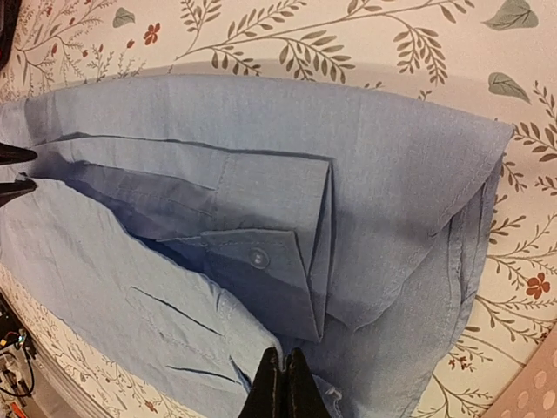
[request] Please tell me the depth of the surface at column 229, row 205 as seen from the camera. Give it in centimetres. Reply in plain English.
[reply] Roughly 14.8 cm from the viewpoint.
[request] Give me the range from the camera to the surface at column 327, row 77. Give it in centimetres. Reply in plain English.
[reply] Around 13.2 cm.
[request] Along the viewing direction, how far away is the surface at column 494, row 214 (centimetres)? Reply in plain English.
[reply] Its depth is about 11.2 cm.
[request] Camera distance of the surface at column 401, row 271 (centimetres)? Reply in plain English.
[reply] Its depth is about 12.5 cm.
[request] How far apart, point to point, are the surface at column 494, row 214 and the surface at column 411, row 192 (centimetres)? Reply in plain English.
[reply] Just about 4.8 cm.
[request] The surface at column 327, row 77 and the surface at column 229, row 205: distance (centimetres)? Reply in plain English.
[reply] Best guess: 8.0 cm.
